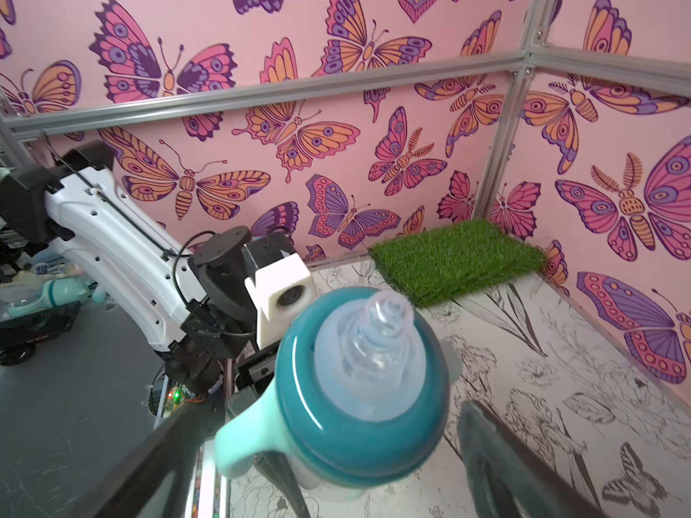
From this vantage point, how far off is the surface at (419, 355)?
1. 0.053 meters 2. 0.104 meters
2
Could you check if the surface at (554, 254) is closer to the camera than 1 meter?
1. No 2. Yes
2
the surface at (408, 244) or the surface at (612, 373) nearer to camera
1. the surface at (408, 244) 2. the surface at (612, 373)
2
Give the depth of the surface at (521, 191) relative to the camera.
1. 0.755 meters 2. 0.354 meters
1
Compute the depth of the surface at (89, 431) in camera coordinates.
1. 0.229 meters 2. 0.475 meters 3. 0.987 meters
2
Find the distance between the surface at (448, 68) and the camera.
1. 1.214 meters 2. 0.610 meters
2
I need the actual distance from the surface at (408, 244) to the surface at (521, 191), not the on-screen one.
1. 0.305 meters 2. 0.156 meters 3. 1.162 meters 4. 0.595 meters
1
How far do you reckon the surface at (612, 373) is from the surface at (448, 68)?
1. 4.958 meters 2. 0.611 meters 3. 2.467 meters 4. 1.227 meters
2
